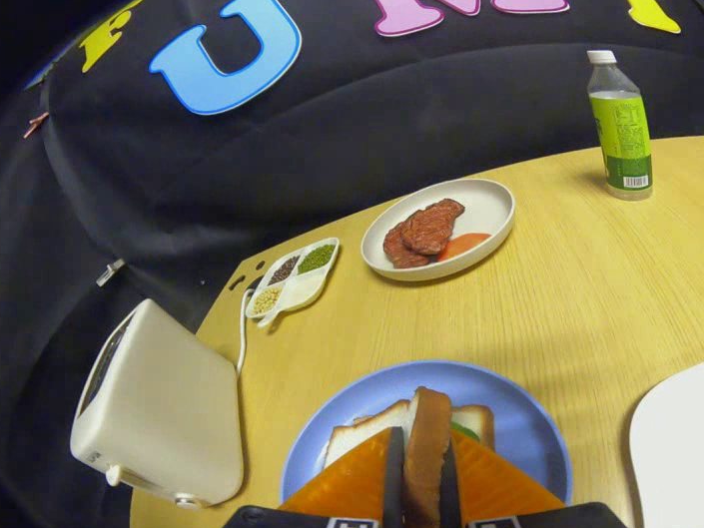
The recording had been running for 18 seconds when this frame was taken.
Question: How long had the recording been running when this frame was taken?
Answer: 18 seconds

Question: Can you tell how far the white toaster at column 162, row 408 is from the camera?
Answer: around 22.9 centimeters

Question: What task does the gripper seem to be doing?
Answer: It seems to be making a sandwich by handling a slice of bread over a plate.

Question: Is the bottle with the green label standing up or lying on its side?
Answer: The bottle is standing upright.

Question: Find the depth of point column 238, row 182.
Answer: around 67.4 centimeters

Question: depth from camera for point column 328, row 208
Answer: around 67.6 centimeters

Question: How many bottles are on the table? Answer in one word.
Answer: One

